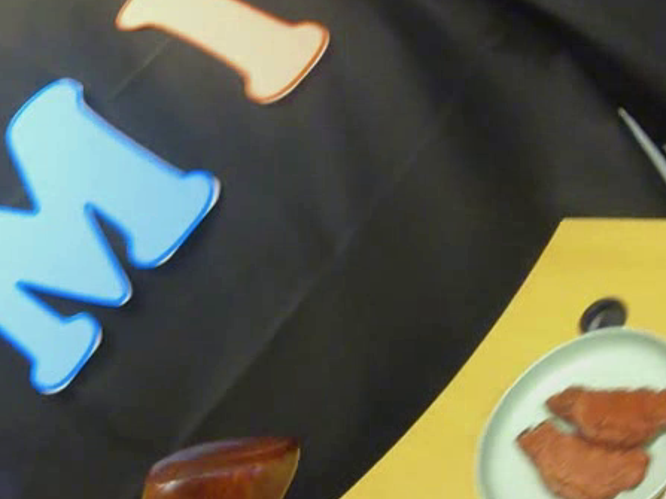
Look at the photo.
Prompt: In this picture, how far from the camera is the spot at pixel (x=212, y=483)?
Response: Looks like 6.6 centimeters.

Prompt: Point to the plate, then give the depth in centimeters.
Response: (x=507, y=486), 33.4 centimeters

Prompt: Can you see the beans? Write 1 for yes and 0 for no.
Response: 0

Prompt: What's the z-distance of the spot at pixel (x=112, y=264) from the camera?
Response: 49.7 centimeters from the camera.

